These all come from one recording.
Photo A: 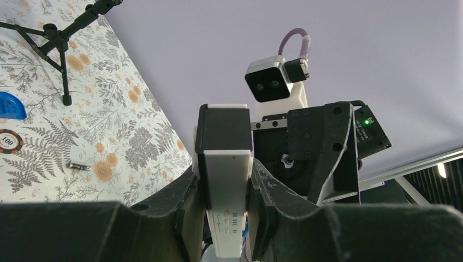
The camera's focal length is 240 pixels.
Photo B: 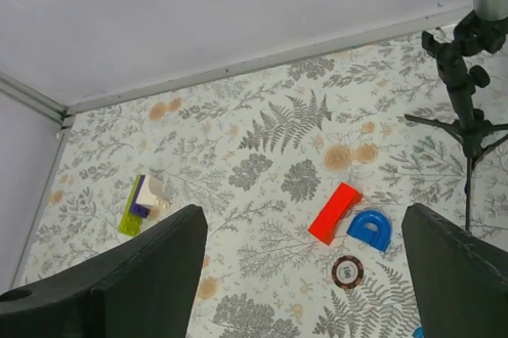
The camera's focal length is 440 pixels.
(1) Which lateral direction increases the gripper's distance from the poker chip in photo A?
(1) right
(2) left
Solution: (1)
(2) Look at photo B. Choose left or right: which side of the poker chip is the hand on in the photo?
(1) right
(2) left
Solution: (2)
